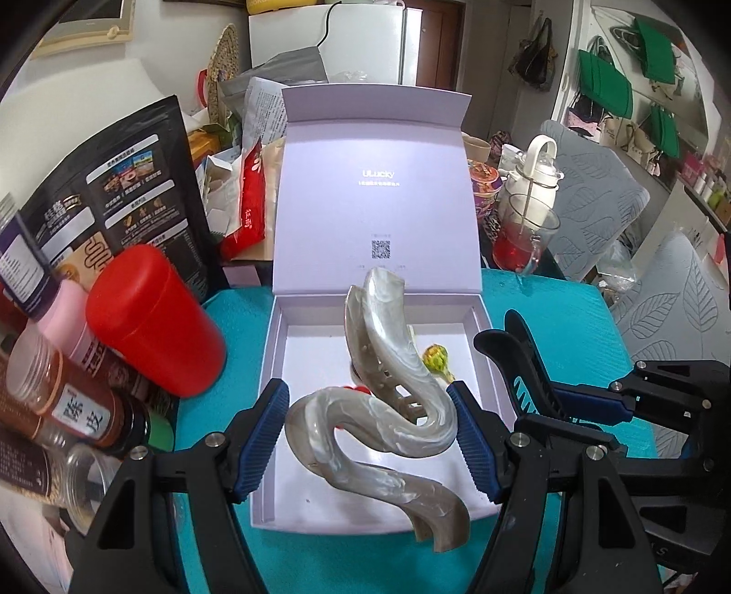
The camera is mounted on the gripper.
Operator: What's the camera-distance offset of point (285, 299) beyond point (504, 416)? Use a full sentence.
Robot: Point (285, 299) sits deeper in the scene than point (504, 416), by 57 mm.
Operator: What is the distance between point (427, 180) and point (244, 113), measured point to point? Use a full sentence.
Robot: The Euclidean distance from point (427, 180) to point (244, 113) measures 354 mm.
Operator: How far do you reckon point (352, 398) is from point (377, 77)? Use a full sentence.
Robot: In the real scene, point (352, 398) and point (377, 77) are separated by 920 mm, point to point.
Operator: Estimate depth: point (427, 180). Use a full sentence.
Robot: Point (427, 180) sits 291 mm from the camera.
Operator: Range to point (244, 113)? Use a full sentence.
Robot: The distance from the camera to point (244, 113) is 371 mm.
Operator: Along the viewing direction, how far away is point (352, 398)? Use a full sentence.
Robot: Seen from the camera, point (352, 398) lies at a depth of 91 mm.
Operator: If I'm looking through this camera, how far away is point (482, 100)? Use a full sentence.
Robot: The estimated depth of point (482, 100) from the camera is 2219 mm.
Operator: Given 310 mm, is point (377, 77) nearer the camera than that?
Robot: no
